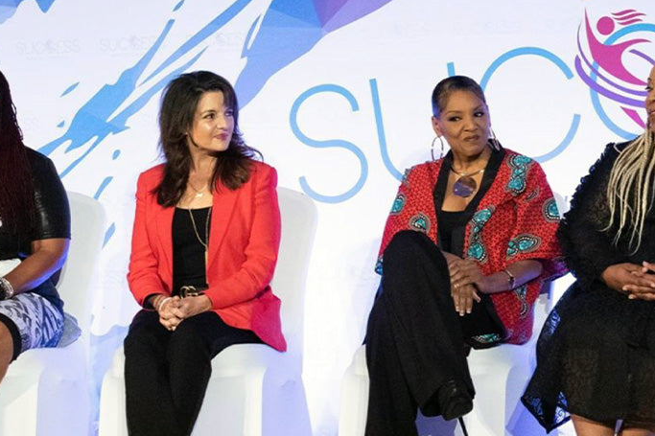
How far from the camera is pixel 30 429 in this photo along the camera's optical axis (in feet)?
27.1

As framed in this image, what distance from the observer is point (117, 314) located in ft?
34.2

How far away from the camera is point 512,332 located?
8281mm

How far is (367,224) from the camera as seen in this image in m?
10.2

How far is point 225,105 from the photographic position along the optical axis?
28.6 feet

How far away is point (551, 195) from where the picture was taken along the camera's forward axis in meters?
8.57

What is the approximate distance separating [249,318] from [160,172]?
79 cm

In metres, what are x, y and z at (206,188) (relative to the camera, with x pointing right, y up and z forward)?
(-0.40, 0.10, 8.80)

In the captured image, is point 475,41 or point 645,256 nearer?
point 645,256

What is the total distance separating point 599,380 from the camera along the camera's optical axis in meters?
7.39

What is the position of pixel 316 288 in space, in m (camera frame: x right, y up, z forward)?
(-0.04, -0.28, 10.21)

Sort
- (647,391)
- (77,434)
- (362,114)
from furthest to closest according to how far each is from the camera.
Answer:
(362,114), (77,434), (647,391)

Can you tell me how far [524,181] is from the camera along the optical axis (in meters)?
8.49

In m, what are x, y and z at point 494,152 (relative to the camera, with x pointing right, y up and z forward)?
(0.55, 0.22, 8.71)

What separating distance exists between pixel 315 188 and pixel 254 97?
457 millimetres

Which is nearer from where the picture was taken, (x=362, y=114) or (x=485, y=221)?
(x=485, y=221)

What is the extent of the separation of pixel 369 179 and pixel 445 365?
2769 mm

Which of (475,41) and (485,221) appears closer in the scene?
(485,221)

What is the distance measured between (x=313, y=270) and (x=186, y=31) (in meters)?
1.13

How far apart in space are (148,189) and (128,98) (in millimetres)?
1774

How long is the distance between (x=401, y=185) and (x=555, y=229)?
0.69m

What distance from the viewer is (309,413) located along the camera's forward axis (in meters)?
9.62

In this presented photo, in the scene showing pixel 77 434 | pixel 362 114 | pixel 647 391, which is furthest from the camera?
pixel 362 114
